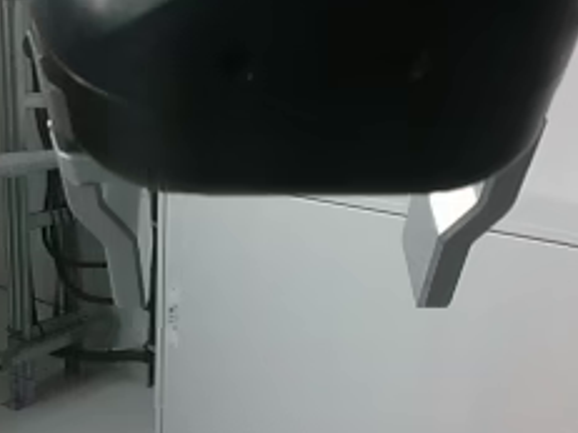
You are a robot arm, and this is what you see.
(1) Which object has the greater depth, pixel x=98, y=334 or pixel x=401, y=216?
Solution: Pixel x=98, y=334.
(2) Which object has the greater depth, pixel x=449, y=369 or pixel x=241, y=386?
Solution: Pixel x=241, y=386.
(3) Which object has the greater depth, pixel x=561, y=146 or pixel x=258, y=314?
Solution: Pixel x=258, y=314.
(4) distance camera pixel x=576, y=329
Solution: Around 1.24 metres.
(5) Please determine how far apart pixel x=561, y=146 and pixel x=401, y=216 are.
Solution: Around 0.28 metres.
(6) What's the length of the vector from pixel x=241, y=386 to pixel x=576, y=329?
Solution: Around 0.72 metres.
